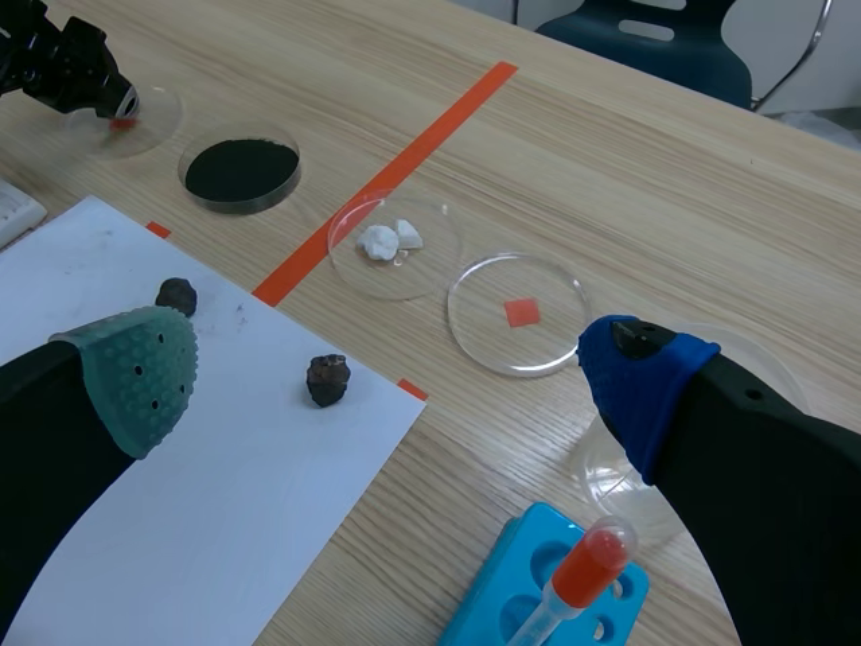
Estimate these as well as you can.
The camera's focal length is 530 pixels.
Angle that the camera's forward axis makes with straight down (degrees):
31
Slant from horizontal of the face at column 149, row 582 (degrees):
1
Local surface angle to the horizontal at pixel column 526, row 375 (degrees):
0
